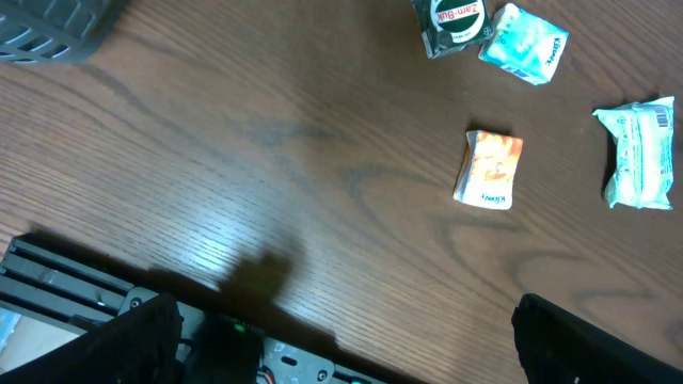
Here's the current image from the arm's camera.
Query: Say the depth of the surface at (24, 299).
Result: 28.1 cm
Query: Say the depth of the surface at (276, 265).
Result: 34.2 cm
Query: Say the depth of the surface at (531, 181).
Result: 38.3 cm
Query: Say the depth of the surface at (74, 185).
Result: 30.7 cm
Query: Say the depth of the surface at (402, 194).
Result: 35.8 cm
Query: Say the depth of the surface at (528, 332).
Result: 8.9 cm
